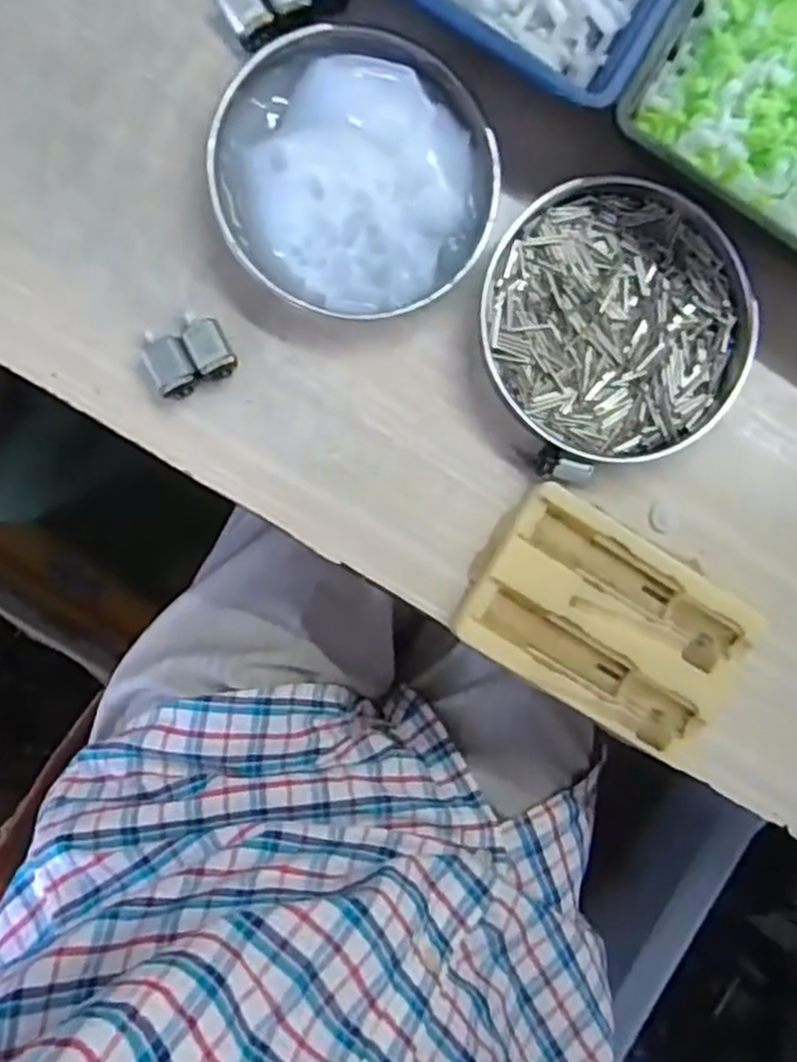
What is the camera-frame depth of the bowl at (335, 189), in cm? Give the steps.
Edges: (353, 25), (353, 320)
Physical span across the view ≈ 13.8 cm
Apparent span = 320 − 25 = 295 px
Focal length ≈ 770 px
Distance from the camera = focal length × physical span ÷ apparent span = 770 × 13.8 ÷ 295 = 36.0 cm
